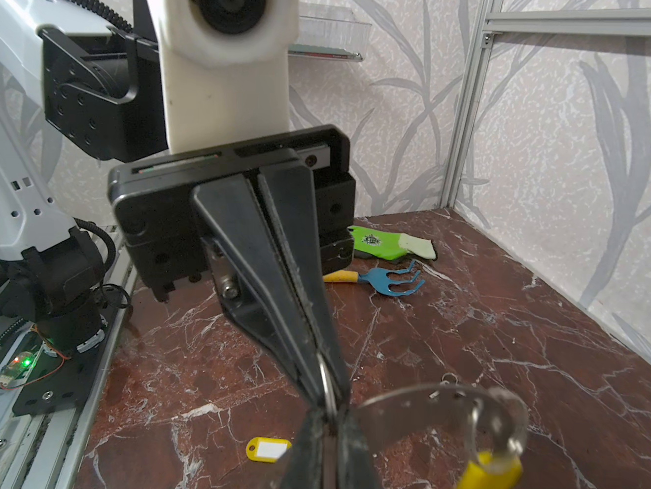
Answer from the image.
[request] How far apart are point column 373, row 208 and point column 98, row 26 in real space, point to point, in mm?
[reply] roughly 700 mm
[request] how far away is point column 583, row 352 from the camera in this shot
(Unit: mm)
[reply] roughly 479 mm
[request] farther from camera: point column 373, row 208 than point column 412, row 51? Reply YES or NO.
[reply] YES
